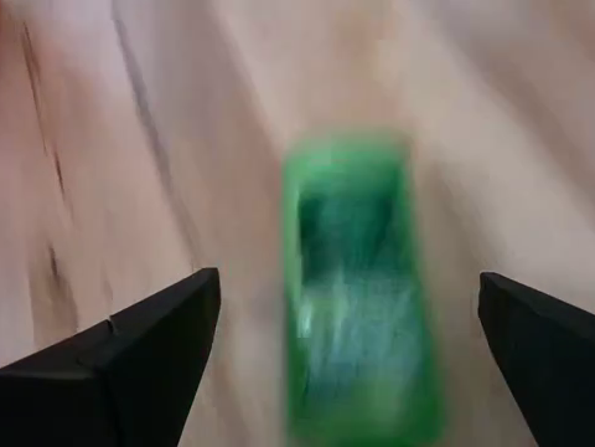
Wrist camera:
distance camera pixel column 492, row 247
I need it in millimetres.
176

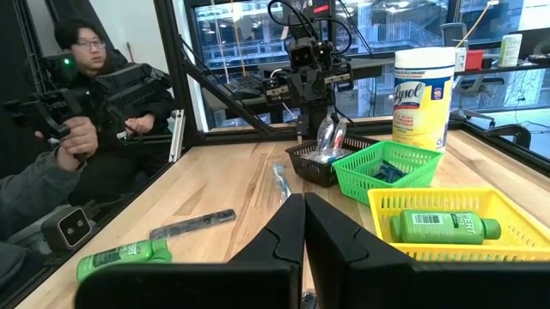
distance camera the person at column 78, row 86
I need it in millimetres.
731

